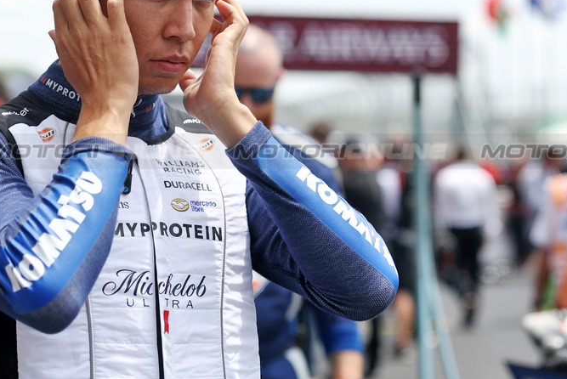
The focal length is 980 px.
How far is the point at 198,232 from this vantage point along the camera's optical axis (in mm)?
1559

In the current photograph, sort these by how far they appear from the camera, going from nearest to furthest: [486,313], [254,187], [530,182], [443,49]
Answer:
1. [254,187]
2. [443,49]
3. [486,313]
4. [530,182]

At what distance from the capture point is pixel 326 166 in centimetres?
316

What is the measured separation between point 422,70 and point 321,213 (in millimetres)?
2622

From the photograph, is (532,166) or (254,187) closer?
(254,187)

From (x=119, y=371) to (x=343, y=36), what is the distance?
105 inches

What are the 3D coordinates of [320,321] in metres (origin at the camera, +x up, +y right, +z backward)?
(-0.45, 0.13, -3.40)

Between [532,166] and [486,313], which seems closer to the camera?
[486,313]

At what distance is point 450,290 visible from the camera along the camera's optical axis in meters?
15.1

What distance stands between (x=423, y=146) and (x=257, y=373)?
9.30 feet

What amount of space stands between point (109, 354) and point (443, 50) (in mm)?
2888

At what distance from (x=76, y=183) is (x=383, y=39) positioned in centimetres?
279

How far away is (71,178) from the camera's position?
1352 millimetres

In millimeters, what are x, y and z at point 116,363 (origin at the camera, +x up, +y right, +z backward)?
(-260, -250, -1454)

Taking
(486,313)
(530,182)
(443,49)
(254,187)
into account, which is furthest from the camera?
(530,182)

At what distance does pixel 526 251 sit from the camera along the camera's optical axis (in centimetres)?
1636

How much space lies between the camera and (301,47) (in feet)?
12.7

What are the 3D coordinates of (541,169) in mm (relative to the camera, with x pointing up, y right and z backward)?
(322, 4045, -15683)

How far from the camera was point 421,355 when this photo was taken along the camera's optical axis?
13.8 feet

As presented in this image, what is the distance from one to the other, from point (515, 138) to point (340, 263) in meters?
3.19

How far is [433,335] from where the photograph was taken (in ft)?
33.6

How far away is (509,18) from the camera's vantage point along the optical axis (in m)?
38.8

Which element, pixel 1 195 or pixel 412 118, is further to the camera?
pixel 412 118
